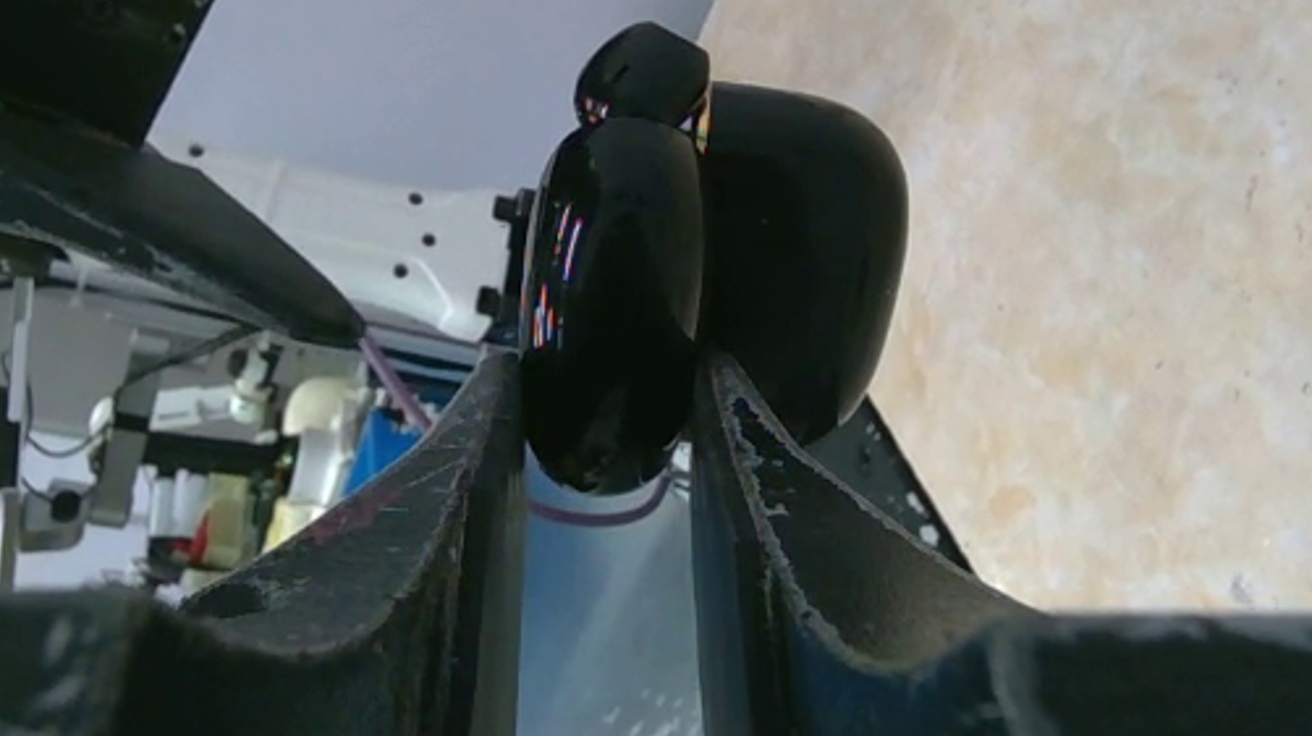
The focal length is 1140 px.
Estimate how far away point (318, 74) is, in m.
0.818
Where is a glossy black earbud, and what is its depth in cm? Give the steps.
Pixel: (611, 252)
Opposite edges: (591, 489), (628, 119)
Span in pixels = sqrt((628 - 591)^2 + (489 - 119)^2) = 372 px
Real span ≈ 4.4 cm
Distance = focal length * real span / span in pixels = 1140 * 4.4 / 372 = 13.5 cm
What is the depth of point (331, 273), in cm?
51.8
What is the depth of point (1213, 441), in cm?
33.5
